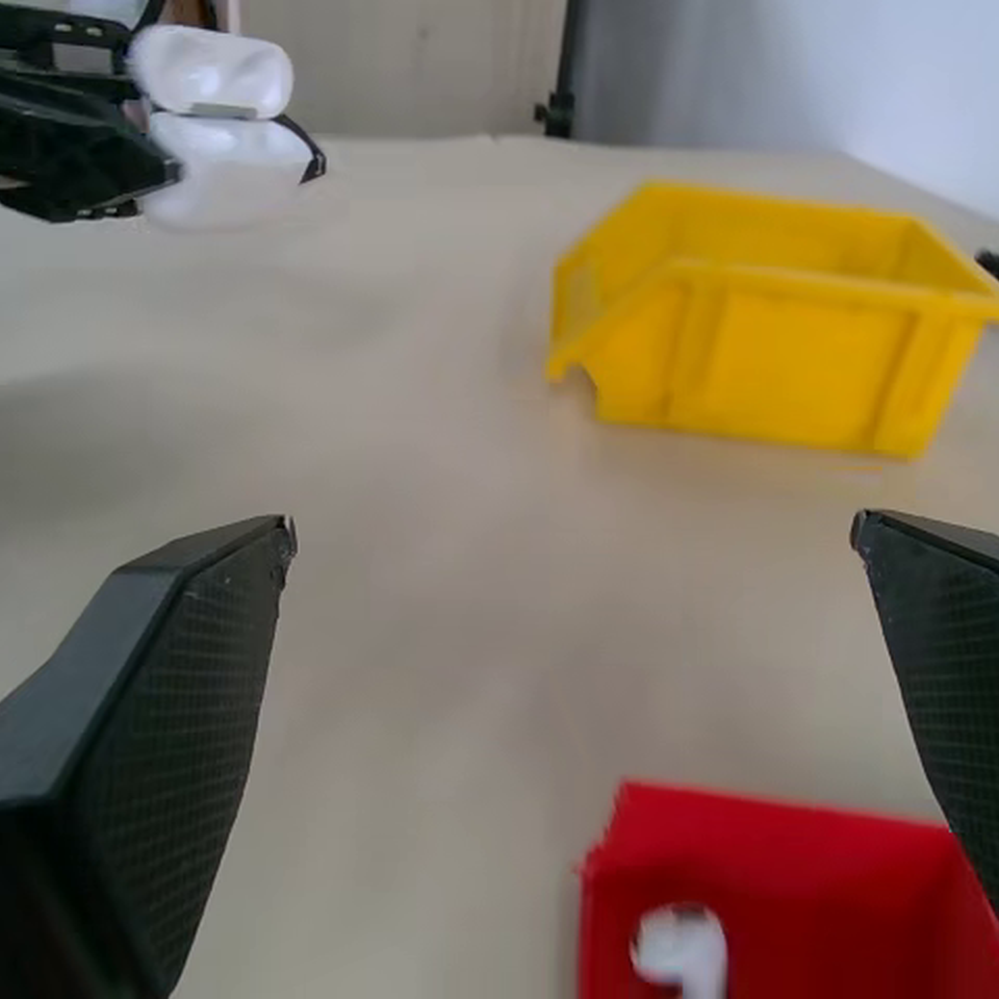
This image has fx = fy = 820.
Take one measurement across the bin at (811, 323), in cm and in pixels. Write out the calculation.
Actual span ≈ 19.3 cm
Edges: (553, 291), (976, 344)
Apparent span = sqrt((976 - 553)^2 + (344 - 291)^2) = 426 px
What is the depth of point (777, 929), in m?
0.18
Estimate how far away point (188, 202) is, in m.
0.26
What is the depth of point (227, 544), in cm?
8.5
